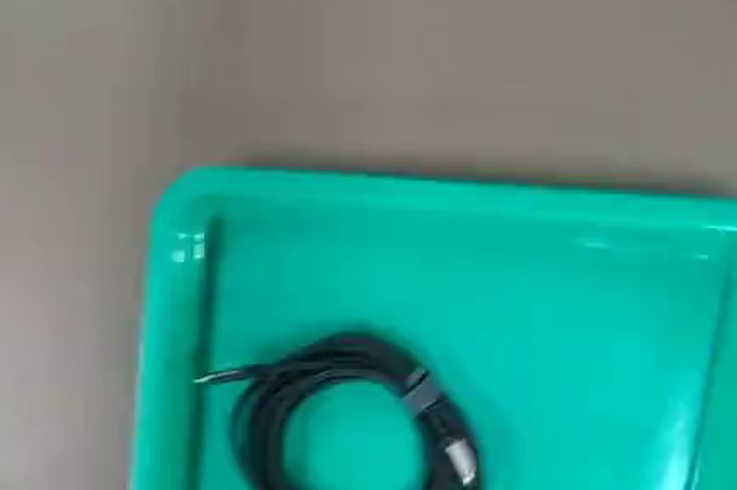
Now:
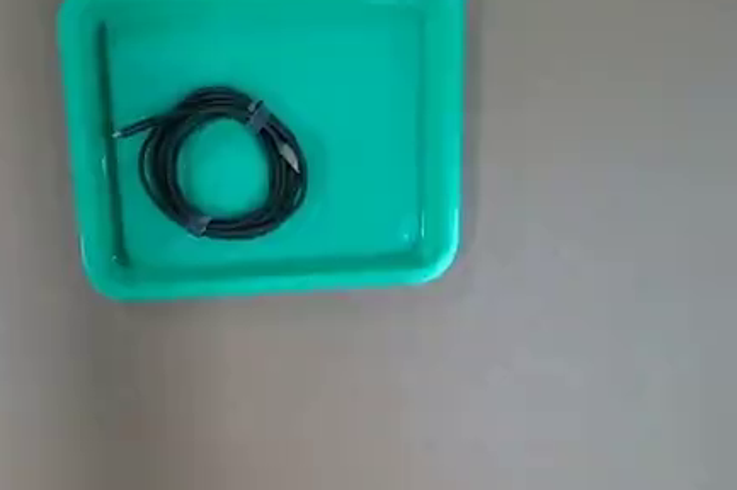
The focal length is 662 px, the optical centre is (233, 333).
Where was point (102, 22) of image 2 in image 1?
[219, 219]
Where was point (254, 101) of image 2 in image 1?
[418, 369]
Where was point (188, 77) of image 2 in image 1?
[327, 313]
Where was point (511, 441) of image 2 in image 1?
out of view
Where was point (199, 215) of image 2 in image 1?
out of view
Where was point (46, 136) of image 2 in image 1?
[119, 355]
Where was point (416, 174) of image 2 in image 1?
out of view
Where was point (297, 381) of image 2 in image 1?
out of view
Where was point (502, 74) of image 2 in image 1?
out of view
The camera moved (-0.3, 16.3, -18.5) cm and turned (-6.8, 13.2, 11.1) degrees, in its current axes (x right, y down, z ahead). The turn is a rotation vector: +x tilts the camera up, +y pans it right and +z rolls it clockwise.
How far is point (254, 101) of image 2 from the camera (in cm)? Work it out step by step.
In image 1: (418, 369)
Lens distortion: small
Corrected for the turn = (418, 369) rotated by (6.8, -13.2, -11.1) degrees = (258, 270)
Shift in y = 270 − 101 = 169 px
Pixels from centre = 270 − 333 = -63 px
Depth = (focal length × move down − pixels from centre × move ahead) ÷ shift = (662 × 16.3 − (-63) × (-18.5)) ÷ 169 = (10790.6 − 1165.5) ÷ 169 = 9625.1 ÷ 169 = 57.0 cm
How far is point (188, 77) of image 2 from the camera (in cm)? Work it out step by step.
In image 1: (327, 313)
Lens distortion: small
Corrected for the turn = (327, 313) rotated by (6.8, -13.2, -11.1) degrees = (161, 231)
Shift in y = 231 − 77 = 154 px
Pixels from centre = 231 − 333 = -102 px
Depth = (focal length × move down − pixels from centre × move ahead) ÷ shift = (662 × 16.3 − (-102) × (-18.5)) ÷ 154 = (10790.6 − 1887) ÷ 154 = 8903.6 ÷ 154 = 57.8 cm
